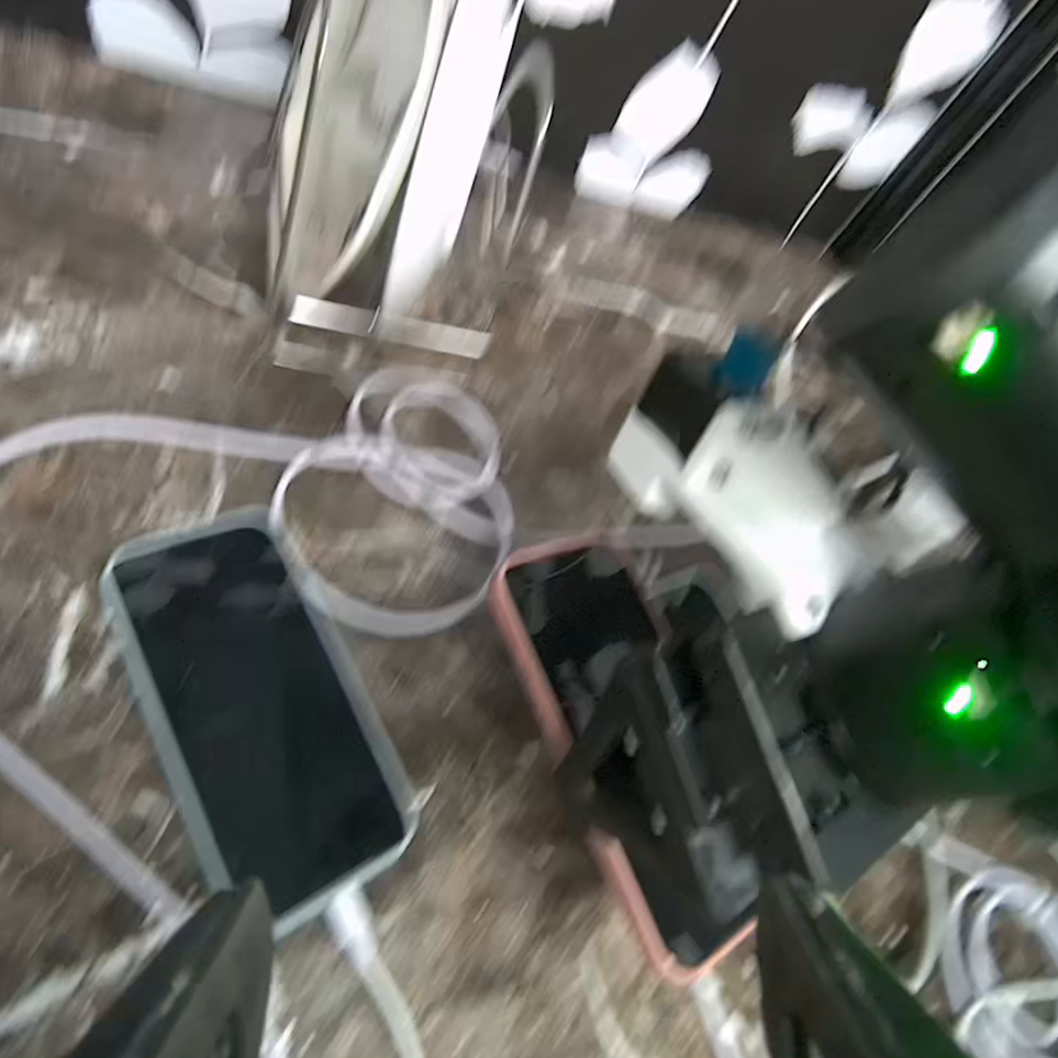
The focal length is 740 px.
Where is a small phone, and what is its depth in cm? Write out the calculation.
Position in the image: (277, 754)
Edges: (190, 531), (331, 895)
Apparent size = √((331 − 190)² + (895 − 531)²) = 390 px
Physical size ≈ 14.8 cm
Distance = focal length × physical size ÷ apparent size = 740 × 14.8 ÷ 390 = 28.1 cm
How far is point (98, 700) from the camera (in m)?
0.274
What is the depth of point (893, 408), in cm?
13.2
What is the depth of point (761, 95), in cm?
64.8
